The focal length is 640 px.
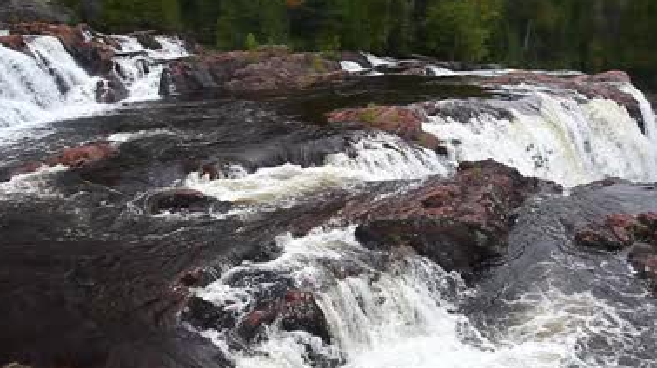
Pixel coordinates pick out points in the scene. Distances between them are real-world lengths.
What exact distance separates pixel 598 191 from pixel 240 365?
16.1 metres

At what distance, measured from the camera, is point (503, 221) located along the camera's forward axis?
17819mm

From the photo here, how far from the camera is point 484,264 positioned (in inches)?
641

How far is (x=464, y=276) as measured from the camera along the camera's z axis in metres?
15.6

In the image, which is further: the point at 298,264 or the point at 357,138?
the point at 357,138

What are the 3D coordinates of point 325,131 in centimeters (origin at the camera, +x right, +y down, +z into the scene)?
(-9, -196, 2407)

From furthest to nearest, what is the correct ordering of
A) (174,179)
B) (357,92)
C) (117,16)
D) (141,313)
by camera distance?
1. (117,16)
2. (357,92)
3. (174,179)
4. (141,313)

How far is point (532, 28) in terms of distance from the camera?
2209 inches

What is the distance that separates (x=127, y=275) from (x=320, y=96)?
19.2m

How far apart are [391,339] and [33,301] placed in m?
7.25

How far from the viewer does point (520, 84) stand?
33203mm

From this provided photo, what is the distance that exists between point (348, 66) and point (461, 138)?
18.7m

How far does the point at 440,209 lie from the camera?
16.7m

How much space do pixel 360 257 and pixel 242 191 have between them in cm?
539

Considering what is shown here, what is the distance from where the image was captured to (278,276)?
44.4 ft

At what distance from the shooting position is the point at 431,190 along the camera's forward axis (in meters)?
17.8

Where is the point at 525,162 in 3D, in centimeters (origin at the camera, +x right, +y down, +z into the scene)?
(773, -83, 2502)

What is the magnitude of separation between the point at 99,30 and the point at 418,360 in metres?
36.9

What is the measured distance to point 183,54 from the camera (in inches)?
1584

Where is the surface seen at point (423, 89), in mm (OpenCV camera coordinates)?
(4899, -4857, 33298)

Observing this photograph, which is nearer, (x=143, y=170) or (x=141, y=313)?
(x=141, y=313)

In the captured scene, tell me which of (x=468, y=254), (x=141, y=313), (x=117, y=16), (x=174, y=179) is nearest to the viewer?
(x=141, y=313)

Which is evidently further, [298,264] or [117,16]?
[117,16]
